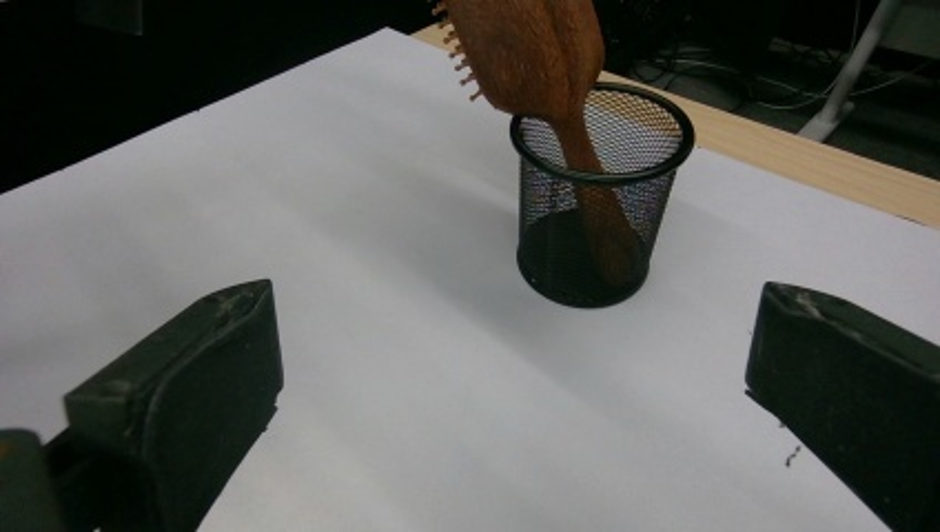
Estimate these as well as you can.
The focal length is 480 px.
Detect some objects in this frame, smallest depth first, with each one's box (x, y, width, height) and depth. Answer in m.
brown wooden hairbrush: [435, 0, 208, 286]; 0.229 m
black mesh pen holder: [510, 84, 184, 224]; 0.248 m

